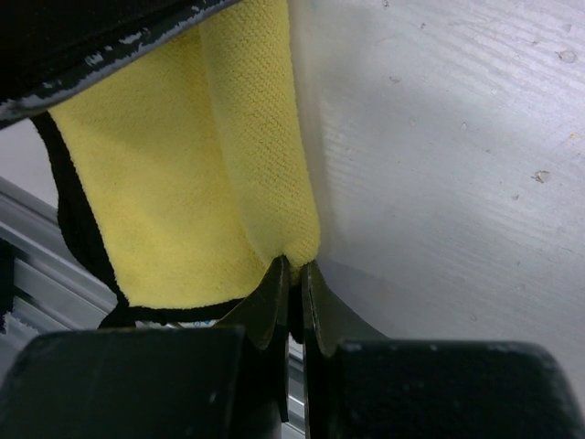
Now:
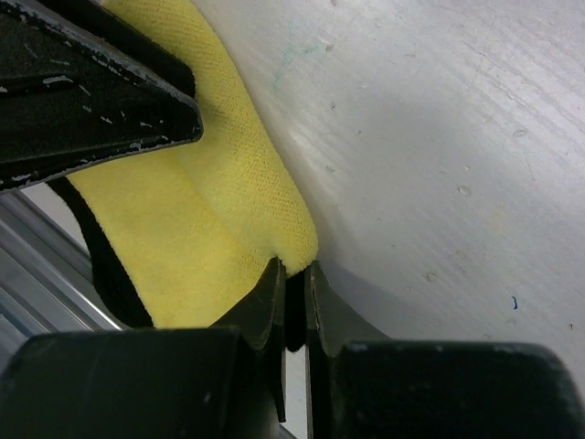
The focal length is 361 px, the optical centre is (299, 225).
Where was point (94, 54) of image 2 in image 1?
moved
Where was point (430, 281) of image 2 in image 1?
[542, 181]
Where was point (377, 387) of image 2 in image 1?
on the gripper
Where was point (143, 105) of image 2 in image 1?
moved
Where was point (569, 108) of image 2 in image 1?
out of view
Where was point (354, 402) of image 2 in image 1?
on the gripper
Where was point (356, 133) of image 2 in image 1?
[418, 28]
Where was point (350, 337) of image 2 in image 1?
on the gripper
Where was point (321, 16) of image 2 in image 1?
out of view
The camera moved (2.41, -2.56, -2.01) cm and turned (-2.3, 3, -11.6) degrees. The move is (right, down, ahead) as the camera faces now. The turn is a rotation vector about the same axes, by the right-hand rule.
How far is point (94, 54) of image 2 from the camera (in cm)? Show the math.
Same point in image 1: it moved, so can't triangulate
Depth by eye ≈ 9.3 cm
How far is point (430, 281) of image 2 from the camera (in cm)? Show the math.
Same point in image 1: (542, 181)
Lens distortion: small
Corrected for the turn = (542, 181) rotated by (2.3, -3, 11.6) degrees = (521, 215)
Disparity in x = 521 − 430 = 91 px
Pixels from centre = 521 − 299 = 222 px
Depth = (focal length × move right − pixels from centre × move ahead) / disparity = (361 × 2.41 − 222 × (-2.01)) / 91 = (870.01 − (-446.22)) / 91 = 1316.23 / 91 = 14.5 cm
